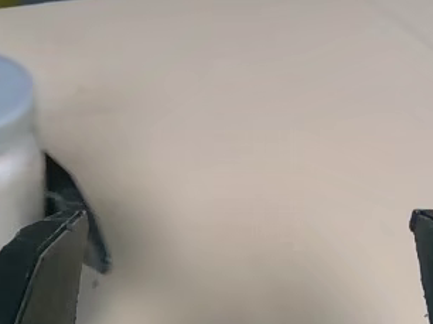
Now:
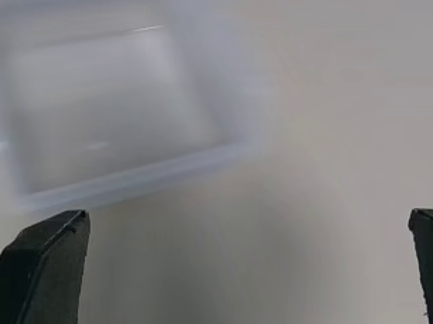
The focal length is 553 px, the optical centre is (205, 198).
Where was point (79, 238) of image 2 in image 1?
on the gripper
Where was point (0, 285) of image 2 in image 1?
on the gripper
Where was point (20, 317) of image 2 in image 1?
on the gripper
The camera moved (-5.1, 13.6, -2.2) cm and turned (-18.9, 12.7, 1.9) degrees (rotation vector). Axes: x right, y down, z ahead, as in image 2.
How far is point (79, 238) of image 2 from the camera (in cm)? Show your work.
Match in image 1: it moves with the camera, so can't triangulate
Estimated depth ≈ 11.2 cm
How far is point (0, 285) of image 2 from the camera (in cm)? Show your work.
Match in image 1: it moves with the camera, so can't triangulate
Estimated depth ≈ 8.5 cm
